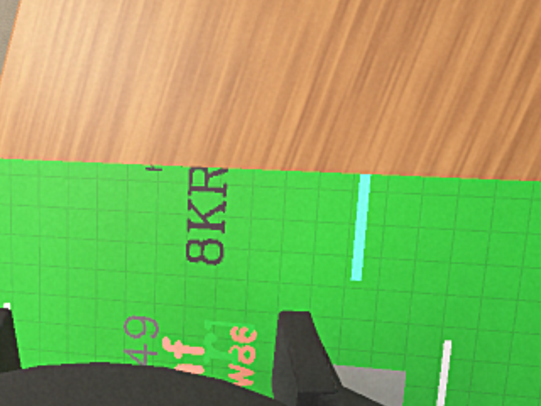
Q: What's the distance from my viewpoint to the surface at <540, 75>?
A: 8.2 inches.
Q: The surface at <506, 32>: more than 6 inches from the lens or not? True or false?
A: True.
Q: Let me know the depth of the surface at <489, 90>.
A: Roughly 8.2 inches from the viewpoint.
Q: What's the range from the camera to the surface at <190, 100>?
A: That's 8.2 inches.
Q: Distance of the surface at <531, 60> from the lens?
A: The surface at <531, 60> sits about 8.2 inches away.
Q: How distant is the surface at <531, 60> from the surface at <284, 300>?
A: The distance is about 5.0 inches.
